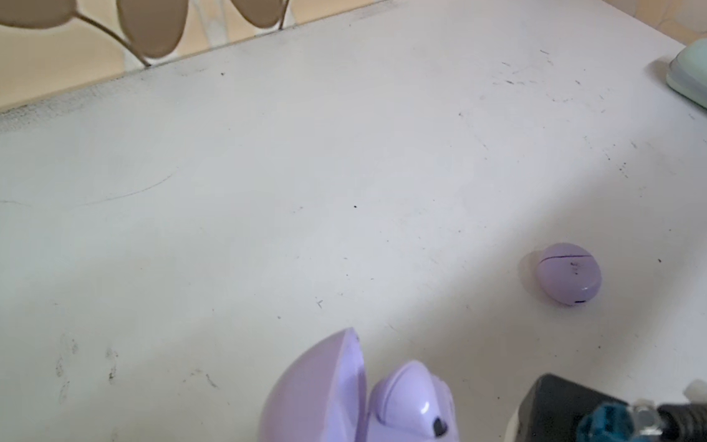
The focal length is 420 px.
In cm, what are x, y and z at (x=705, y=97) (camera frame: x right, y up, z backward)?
(42.9, 14.1, -46.9)

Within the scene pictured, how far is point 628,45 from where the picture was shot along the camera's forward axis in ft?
1.87

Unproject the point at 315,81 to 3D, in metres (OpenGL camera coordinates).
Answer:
(-0.036, 0.134, -0.471)

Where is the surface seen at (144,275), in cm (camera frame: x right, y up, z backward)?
(-14.1, -3.8, -31.1)

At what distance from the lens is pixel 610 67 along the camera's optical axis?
0.53m

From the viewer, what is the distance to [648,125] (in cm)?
45.2

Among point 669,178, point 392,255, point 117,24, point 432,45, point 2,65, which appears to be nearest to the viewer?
point 392,255

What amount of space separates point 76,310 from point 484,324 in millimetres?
272

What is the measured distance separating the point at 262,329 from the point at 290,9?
0.42 metres

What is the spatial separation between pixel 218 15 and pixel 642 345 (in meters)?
0.52

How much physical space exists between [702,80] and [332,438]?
0.61 meters

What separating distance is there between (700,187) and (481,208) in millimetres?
247

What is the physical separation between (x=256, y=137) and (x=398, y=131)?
0.437 feet

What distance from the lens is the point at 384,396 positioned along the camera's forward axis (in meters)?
0.09

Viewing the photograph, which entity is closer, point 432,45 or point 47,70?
point 47,70

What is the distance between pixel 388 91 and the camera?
46.7 cm

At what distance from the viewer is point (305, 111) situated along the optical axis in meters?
0.44

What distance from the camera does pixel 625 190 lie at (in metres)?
0.38

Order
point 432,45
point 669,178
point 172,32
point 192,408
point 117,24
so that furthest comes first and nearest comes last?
point 432,45 > point 172,32 > point 117,24 > point 669,178 > point 192,408

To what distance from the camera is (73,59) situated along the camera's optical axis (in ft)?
1.51

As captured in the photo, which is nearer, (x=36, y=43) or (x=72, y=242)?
(x=72, y=242)

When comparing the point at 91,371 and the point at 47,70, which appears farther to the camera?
the point at 47,70

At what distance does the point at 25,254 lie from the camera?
1.053 feet
